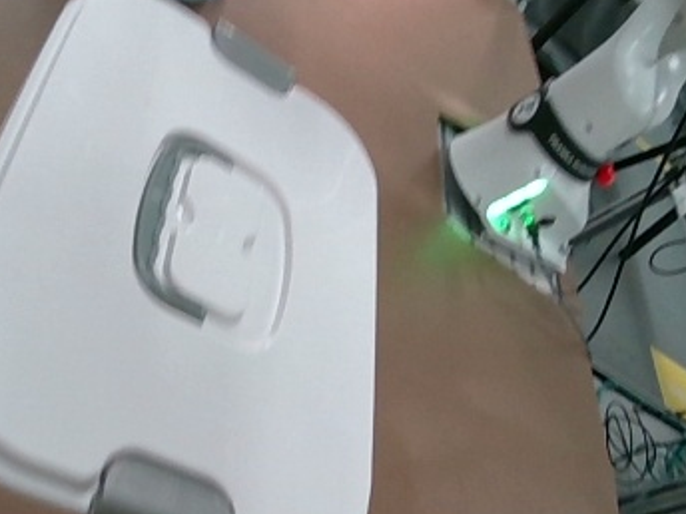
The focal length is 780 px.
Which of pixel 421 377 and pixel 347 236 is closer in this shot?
pixel 347 236

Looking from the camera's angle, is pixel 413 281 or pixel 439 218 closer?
pixel 413 281

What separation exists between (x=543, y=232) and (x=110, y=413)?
0.779 meters

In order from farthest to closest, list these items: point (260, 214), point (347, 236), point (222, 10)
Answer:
point (222, 10), point (347, 236), point (260, 214)

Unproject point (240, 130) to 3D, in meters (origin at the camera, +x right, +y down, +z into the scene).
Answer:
(-0.069, -0.084, 0.515)

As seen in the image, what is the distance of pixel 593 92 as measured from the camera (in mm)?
929

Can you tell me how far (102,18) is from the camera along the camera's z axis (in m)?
0.471

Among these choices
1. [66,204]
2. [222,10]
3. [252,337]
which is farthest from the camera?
[222,10]

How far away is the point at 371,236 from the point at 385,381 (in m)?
0.224

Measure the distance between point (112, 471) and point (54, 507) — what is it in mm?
28

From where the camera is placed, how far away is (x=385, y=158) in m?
0.939

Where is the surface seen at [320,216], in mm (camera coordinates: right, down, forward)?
(-17, -27, 525)

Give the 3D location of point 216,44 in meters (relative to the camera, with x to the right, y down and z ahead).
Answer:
(-0.090, -0.149, 0.541)

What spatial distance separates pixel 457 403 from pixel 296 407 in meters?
0.405

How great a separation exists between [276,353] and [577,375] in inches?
26.34

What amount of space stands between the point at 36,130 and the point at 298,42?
580 mm

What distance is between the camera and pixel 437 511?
0.692 metres

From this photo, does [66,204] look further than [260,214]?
No

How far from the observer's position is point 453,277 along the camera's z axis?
35.86 inches

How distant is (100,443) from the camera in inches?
12.91

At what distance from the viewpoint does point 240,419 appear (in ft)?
1.278

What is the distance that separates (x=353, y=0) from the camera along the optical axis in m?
1.098

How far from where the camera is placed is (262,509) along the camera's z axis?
36.9 cm
